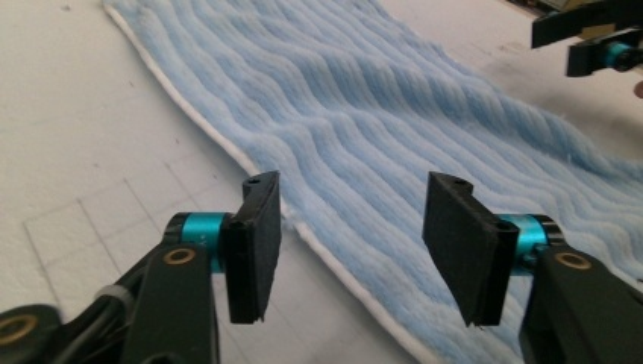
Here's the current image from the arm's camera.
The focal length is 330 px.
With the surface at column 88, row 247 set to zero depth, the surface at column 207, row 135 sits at 54 mm.
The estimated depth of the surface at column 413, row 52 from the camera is 310 mm.
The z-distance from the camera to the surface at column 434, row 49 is 327 mm.
